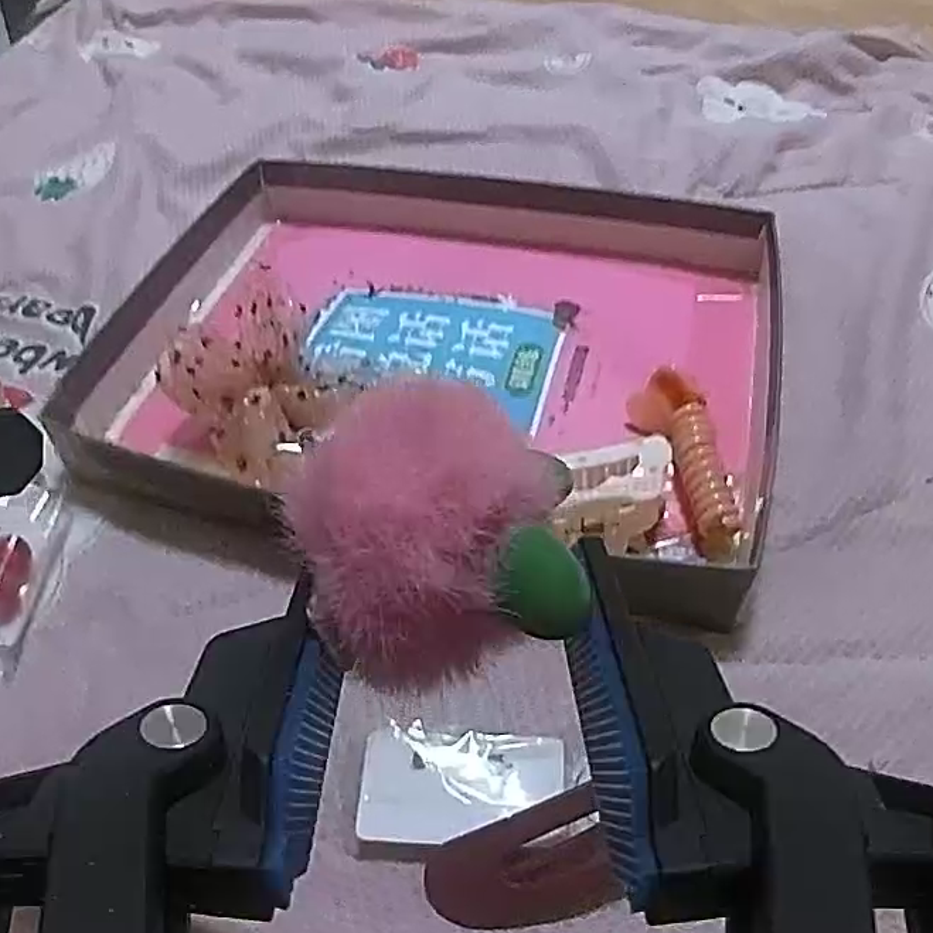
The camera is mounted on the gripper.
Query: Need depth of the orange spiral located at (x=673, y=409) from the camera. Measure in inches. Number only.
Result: 14.2
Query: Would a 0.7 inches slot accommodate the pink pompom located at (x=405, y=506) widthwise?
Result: no
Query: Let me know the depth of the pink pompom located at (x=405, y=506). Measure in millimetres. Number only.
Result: 99
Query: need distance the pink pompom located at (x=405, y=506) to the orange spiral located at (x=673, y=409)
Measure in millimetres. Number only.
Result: 280
